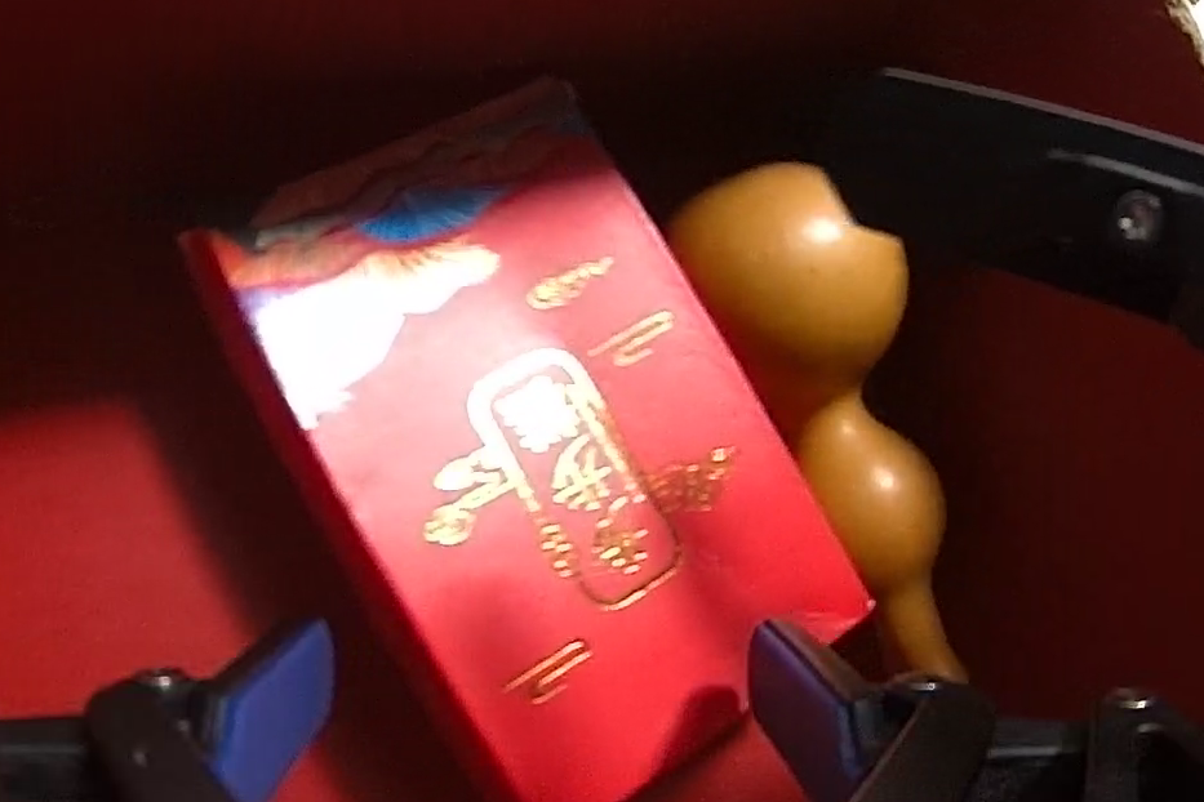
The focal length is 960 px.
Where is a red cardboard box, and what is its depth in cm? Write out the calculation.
Position in the image: (485, 366)
Edge pixels: (360, 159), (704, 743)
Size in the image = √((704 − 360)² + (743 − 159)²) = 678 px
Physical size ≈ 13.6 cm
Depth = focal length × physical size / size in the image = 960 × 13.6 / 678 = 19.3 cm
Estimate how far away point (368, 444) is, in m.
0.175
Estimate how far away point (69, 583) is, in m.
0.191
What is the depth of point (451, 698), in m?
0.170
